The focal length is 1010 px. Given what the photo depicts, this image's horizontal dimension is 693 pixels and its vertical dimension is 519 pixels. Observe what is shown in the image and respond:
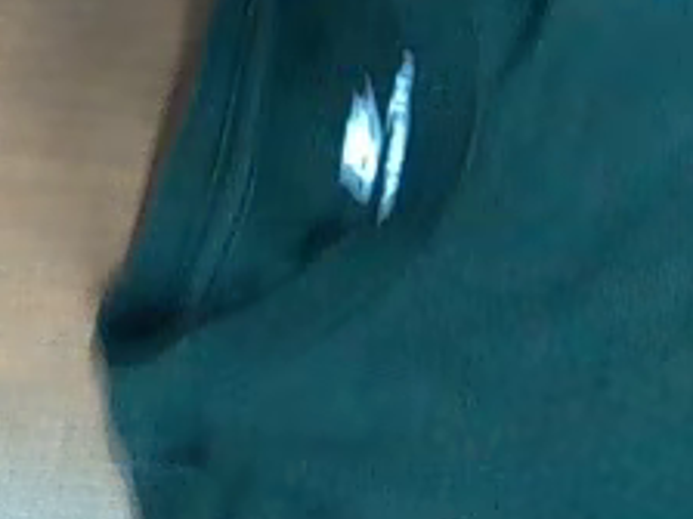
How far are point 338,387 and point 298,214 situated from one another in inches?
1.75

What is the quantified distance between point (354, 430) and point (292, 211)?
0.057m

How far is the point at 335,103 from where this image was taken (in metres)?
0.262

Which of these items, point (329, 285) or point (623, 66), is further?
point (623, 66)

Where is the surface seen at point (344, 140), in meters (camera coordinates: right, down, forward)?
(-0.002, -0.030, 0.262)

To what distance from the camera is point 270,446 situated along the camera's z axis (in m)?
0.250

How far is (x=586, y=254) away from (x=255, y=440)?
9.5 cm

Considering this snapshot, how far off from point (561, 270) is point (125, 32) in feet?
0.409

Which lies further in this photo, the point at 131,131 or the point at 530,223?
the point at 530,223

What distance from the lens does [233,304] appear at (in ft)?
0.825

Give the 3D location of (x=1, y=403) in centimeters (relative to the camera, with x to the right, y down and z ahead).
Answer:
(-8.5, 3.5, 23.6)

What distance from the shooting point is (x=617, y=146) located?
277 mm

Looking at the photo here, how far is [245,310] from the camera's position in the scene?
252 mm

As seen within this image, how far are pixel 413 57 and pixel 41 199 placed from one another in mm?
100

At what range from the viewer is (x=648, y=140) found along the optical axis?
0.279 m

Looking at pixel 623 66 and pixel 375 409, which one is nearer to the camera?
pixel 375 409

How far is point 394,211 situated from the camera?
263 millimetres

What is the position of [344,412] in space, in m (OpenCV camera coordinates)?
(-0.001, 0.038, 0.255)

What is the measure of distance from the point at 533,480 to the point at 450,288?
0.171 feet

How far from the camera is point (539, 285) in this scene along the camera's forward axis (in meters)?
0.269

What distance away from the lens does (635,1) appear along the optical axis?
281 millimetres
